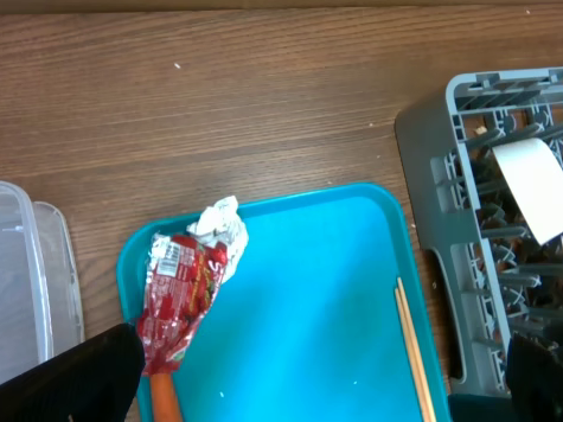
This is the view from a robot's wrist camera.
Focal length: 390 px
To bring the tool in line with the red snack wrapper at [186, 267], nudge it left.
Only counting the approach direction, the teal tray at [296, 358] is forward of the fingertip plane by 224 millimeters.
The arm's lateral step to align the jaws with the teal tray at [296, 358] is 31 millimeters left.
The distance from the camera to the red snack wrapper at [186, 267] is 359 millimeters.
